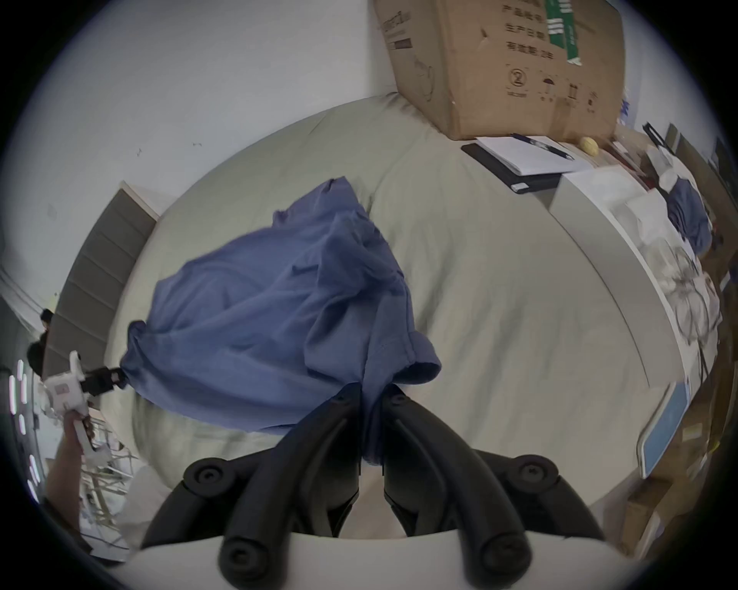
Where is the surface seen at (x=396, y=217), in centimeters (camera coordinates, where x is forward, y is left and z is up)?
(28.1, -3.7, 10.5)

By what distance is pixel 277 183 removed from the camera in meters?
0.431

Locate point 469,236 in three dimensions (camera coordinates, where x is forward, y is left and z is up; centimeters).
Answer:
(24.0, -12.1, 7.2)

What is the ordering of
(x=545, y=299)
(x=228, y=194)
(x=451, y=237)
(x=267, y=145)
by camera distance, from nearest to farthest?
1. (x=545, y=299)
2. (x=451, y=237)
3. (x=228, y=194)
4. (x=267, y=145)

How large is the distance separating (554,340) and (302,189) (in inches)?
17.96

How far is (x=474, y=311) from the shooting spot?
19.9 centimetres

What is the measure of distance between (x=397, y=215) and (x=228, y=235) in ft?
1.142

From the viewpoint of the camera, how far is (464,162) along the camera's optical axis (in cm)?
30.9

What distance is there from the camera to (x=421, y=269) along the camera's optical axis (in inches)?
9.28

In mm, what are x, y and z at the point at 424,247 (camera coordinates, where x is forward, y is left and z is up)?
(247, -65, 56)

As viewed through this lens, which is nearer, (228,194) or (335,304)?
(335,304)

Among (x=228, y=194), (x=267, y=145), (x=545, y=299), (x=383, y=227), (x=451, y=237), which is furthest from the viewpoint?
(x=267, y=145)

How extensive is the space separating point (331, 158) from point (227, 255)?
0.301 m

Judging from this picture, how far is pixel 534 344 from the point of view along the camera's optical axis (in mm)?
166

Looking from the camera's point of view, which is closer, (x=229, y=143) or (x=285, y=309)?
(x=285, y=309)

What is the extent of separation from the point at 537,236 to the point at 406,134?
371 mm

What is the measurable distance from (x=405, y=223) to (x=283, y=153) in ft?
1.699

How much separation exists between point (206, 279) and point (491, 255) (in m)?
0.440

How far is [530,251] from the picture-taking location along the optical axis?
0.209 meters

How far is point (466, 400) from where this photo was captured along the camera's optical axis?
6.49 inches

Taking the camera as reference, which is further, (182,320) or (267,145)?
(267,145)

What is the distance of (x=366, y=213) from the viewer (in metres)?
0.292

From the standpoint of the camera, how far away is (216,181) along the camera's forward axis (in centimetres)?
65.8
